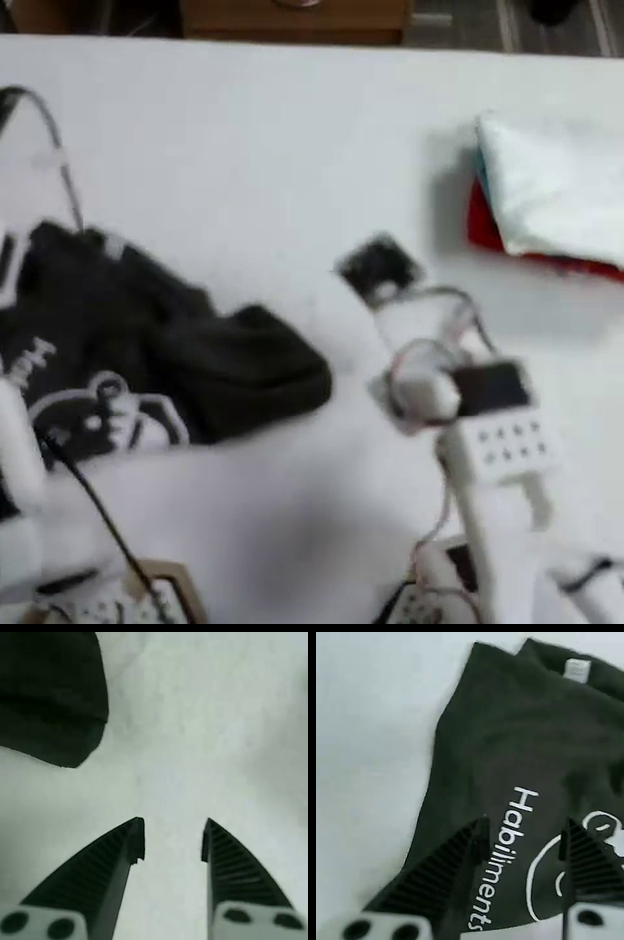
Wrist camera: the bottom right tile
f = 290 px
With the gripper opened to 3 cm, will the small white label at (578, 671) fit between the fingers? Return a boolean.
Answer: True
